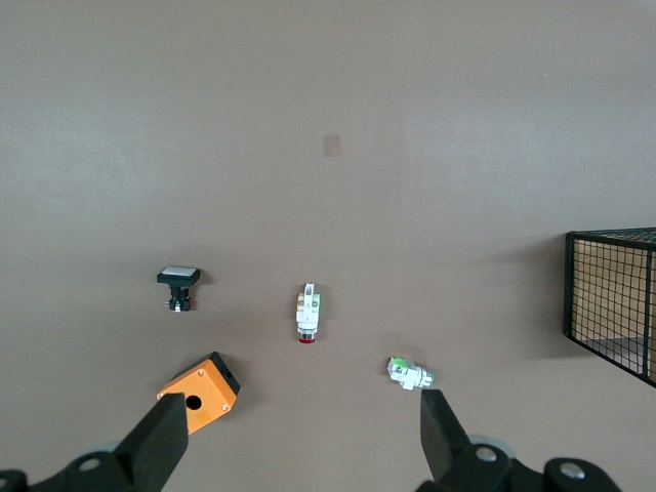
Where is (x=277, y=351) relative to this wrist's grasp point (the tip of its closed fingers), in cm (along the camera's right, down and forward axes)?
(-7.1, 8.9, 43.1)

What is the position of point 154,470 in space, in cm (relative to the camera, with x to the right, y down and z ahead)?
(-5.5, 6.9, 12.3)

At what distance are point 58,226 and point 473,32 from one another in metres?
0.643

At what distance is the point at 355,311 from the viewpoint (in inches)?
23.14

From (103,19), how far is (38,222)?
11.69 inches

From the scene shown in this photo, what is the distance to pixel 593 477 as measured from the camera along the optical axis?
93 millimetres

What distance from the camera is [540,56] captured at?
21.33 inches

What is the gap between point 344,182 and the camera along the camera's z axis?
0.563 m

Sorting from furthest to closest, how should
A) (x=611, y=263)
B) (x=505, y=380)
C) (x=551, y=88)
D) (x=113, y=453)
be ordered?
1. (x=505, y=380)
2. (x=551, y=88)
3. (x=611, y=263)
4. (x=113, y=453)

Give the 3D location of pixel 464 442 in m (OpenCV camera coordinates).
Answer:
(0.039, 0.056, 0.115)

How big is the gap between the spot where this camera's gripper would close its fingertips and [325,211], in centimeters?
42.1

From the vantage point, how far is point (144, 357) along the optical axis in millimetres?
595

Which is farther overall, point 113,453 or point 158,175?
point 158,175

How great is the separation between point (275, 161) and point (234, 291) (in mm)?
198

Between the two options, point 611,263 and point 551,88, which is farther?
point 551,88

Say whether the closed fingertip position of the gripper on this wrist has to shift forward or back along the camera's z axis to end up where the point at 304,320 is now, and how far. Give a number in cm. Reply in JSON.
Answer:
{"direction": "forward", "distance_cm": 38.7}

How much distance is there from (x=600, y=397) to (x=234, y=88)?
0.711m

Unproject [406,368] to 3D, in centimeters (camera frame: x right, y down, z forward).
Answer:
(10.7, 16.8, 56.6)

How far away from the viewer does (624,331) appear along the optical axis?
1.711 ft

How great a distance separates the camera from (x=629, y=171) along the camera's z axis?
56.3 centimetres

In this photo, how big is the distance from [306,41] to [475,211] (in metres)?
0.333

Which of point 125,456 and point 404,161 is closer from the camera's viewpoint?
point 125,456

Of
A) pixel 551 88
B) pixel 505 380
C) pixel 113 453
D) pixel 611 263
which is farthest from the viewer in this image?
pixel 505 380

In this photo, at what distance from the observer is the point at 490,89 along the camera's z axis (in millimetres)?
547

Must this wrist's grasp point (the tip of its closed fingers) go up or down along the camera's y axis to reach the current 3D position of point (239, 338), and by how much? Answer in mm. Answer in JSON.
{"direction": "down", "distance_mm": 70}

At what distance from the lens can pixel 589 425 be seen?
0.612m

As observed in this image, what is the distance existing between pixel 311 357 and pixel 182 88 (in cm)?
42.5
